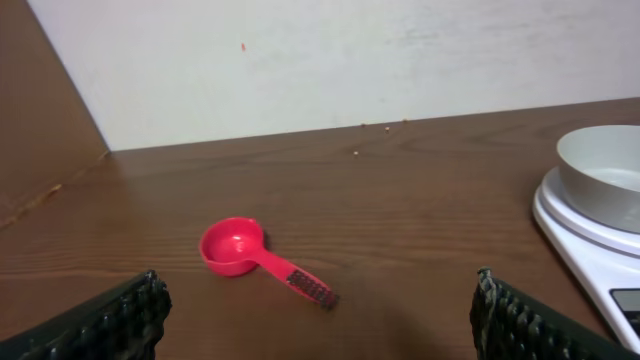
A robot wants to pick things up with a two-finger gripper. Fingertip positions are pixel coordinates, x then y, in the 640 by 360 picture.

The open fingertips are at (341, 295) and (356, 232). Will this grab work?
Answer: No

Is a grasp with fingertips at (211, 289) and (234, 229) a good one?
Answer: Yes

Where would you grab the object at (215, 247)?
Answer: [[223, 287], [267, 234]]

